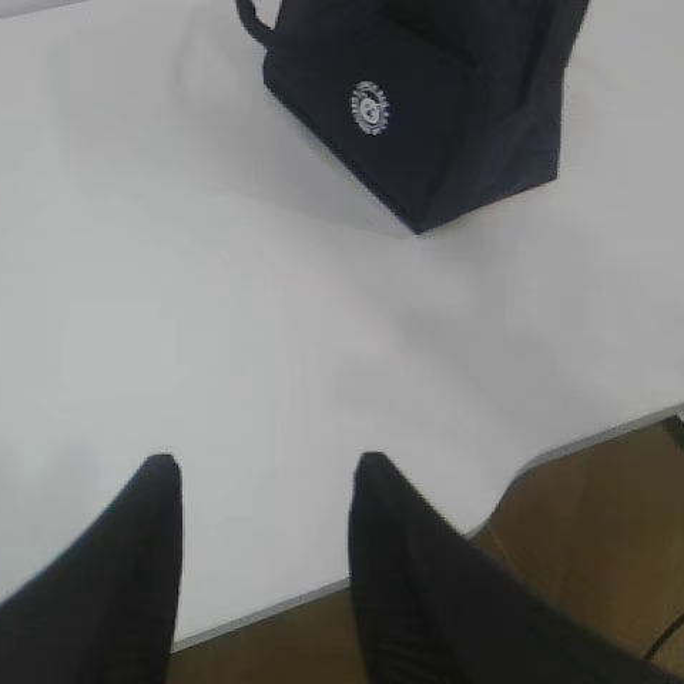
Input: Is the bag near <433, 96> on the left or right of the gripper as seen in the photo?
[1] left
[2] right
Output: [2]
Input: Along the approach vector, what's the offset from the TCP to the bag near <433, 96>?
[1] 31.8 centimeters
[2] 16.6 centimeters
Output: [1]
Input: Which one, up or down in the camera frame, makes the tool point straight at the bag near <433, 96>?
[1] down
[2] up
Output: [2]
